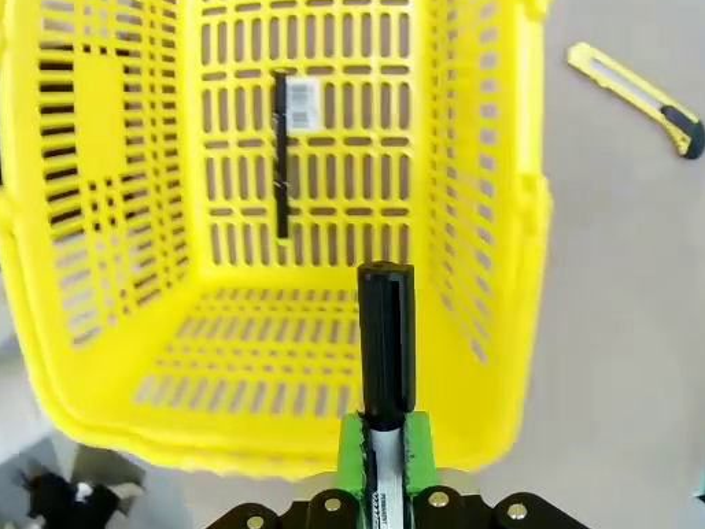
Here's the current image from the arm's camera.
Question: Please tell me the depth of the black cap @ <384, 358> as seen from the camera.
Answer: 13.4 cm

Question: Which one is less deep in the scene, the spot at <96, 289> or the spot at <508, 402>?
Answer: the spot at <508, 402>

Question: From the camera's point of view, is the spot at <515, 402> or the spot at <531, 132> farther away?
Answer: the spot at <515, 402>

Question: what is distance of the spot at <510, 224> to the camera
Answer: 19.6 cm

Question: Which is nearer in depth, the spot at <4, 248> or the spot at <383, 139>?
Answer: the spot at <4, 248>

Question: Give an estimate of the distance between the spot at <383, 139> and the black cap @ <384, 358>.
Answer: 26.3 cm

